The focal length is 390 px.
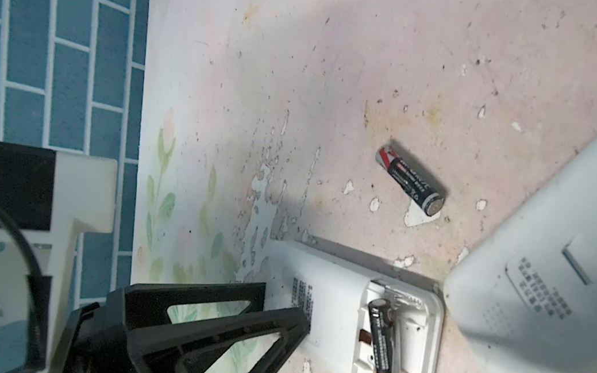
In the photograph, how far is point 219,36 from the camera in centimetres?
39.2

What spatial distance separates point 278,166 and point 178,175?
19.8 centimetres

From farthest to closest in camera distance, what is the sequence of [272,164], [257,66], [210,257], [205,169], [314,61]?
[205,169] → [210,257] → [257,66] → [272,164] → [314,61]

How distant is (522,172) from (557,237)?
3.5 cm

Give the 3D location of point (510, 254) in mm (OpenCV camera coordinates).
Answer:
(73, 21, 120)

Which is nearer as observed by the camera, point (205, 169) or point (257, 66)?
point (257, 66)

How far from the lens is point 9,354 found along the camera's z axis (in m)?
0.567

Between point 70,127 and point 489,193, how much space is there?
0.583 m

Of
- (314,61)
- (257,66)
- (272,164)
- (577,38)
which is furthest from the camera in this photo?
(257,66)

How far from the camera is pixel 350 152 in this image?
0.223 metres

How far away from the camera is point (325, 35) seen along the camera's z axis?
0.254 metres

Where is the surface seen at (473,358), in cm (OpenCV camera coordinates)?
(7.1, 6.6, 14.3)

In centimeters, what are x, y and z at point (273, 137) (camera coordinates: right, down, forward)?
(-1.4, -3.1, 29.7)

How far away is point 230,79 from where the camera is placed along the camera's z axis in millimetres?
365

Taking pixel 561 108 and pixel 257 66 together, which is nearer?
pixel 561 108

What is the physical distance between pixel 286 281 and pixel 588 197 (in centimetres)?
17.1

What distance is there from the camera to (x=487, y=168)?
0.487 ft

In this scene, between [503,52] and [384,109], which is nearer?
[503,52]

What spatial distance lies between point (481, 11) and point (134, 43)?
57.1 centimetres

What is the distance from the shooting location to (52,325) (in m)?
0.154

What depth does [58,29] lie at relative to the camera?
59.2 cm

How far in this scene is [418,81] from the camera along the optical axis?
0.186 meters

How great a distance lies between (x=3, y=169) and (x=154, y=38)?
0.421 metres
